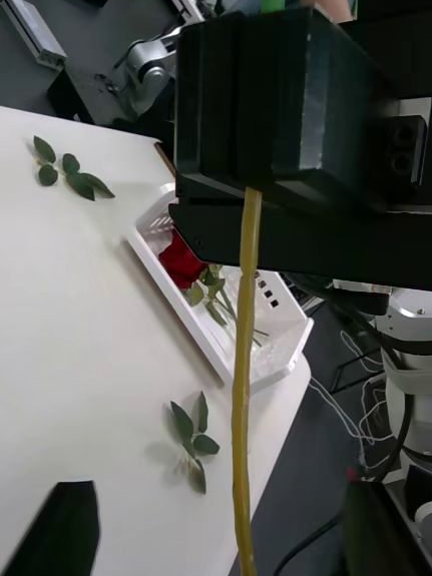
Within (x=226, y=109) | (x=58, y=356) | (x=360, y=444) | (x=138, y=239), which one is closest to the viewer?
(x=226, y=109)

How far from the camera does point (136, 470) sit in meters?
0.456

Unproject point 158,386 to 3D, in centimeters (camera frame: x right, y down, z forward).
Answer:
(-8.1, 14.0, 55.8)

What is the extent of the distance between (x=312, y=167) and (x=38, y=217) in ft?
1.800

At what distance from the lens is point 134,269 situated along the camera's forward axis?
0.655 meters

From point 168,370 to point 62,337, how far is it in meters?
0.175

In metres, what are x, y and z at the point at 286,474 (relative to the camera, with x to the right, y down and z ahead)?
(0.365, 0.971, 2.006)

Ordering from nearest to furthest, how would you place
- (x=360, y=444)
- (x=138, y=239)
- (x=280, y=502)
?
1. (x=138, y=239)
2. (x=280, y=502)
3. (x=360, y=444)

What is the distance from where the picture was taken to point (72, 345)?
480mm

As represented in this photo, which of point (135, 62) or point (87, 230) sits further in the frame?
point (135, 62)

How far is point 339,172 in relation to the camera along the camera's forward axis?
7.9 centimetres

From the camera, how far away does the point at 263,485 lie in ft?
2.032

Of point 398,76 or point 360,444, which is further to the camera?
point 360,444

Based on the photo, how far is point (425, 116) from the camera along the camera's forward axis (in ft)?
0.314

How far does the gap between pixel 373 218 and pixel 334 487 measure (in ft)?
8.414

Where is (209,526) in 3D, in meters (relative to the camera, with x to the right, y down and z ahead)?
(-0.008, 0.307, 0.494)

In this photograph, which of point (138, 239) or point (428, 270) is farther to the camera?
point (138, 239)

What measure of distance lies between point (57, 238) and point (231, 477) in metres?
0.427

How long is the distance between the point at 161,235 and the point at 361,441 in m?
2.792

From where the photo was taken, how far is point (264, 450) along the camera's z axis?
66.8 centimetres

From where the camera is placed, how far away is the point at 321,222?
4.45 inches

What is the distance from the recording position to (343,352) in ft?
12.135

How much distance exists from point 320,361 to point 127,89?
2351 millimetres
